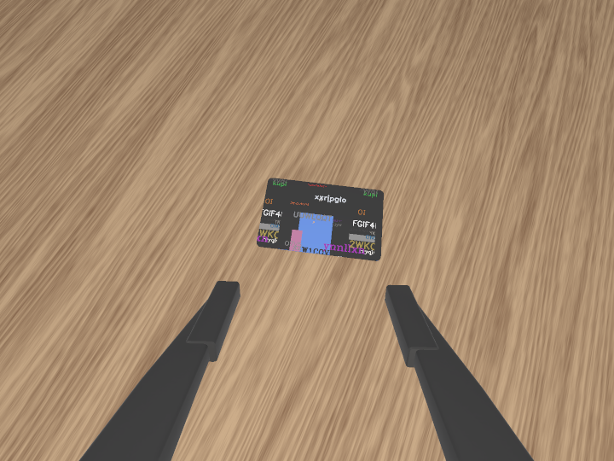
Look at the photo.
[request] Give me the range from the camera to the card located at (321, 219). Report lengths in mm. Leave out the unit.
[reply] 229
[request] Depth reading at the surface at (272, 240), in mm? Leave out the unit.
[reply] 224
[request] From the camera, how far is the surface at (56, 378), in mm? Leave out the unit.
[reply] 193
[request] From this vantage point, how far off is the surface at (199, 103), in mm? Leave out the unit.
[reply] 264
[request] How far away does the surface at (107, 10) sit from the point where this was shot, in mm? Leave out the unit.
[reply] 300
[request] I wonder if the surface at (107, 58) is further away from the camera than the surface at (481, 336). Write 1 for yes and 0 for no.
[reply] 1
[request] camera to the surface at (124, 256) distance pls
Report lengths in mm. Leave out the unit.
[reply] 219
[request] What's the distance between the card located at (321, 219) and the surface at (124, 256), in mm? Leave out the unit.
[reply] 137
